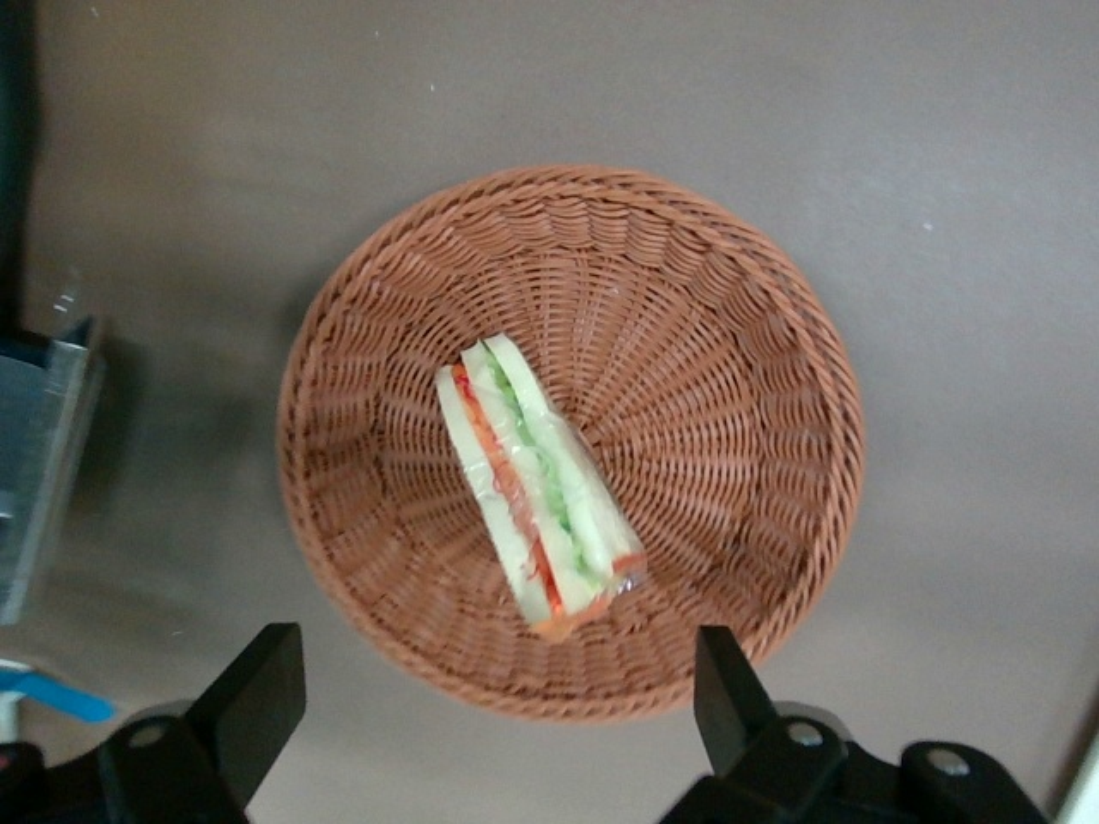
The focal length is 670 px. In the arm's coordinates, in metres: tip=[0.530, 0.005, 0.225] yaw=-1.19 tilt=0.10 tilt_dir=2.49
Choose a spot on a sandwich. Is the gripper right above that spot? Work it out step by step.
Sandwich: at (567, 545)
Going straight down, the gripper lands at: (552, 468)
Error right in the image: about 0.008 m
Error up in the image: about -0.026 m
Image right, in the arm's axes = (cos(yaw), sin(yaw)) = (cos(-1.19), sin(-1.19)) = (0.372, -0.928)
Image up, in the arm's axes = (-sin(yaw), cos(yaw)) = (0.928, 0.372)
Move = error right * image right + error up * image up = 0.008 * (0.372, -0.928) + (-0.026) * (0.928, 0.372) = (-0.021, -0.017) m
Goal = tip + move = (0.530, 0.005) + (-0.021, -0.017) = (0.509, -0.012) m
Length of the move = sqrt((-0.021)^2 + (-0.017)^2) = 0.027 m
Lined up (within 0.02 m)? 0.027 >= 0.02, so no
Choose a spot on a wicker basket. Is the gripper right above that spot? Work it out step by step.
Wicker basket: at (680, 342)
Going straight down, the gripper lands at: (552, 468)
Error right in the image: about 0.063 m
Error up in the image: about 0.050 m
Image right, in the arm's axes = (cos(yaw), sin(yaw)) = (cos(-1.19), sin(-1.19)) = (0.372, -0.928)
Image up, in the arm's axes = (-sin(yaw), cos(yaw)) = (0.928, 0.372)
Move = error right * image right + error up * image up = 0.063 * (0.372, -0.928) + 0.050 * (0.928, 0.372) = (0.070, -0.040) m
Goal = tip + move = (0.530, 0.005) + (0.070, -0.040) = (0.600, -0.035) m
Length of the move = sqrt(0.070^2 + (-0.040)^2) = 0.081 m
Lined up (within 0.02 m)? 0.081 >= 0.02, so no
